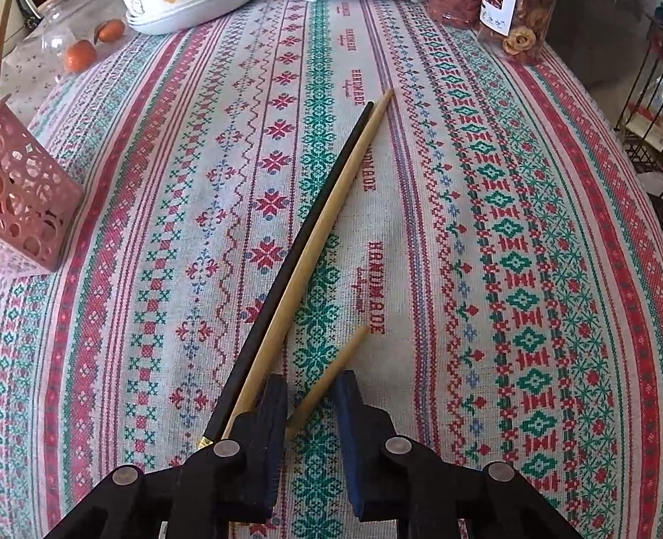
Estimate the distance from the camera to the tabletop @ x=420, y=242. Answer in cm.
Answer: 14.5
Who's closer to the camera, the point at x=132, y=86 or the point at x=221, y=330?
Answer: point at x=221, y=330
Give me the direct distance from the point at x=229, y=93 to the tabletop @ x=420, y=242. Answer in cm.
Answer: 16.9
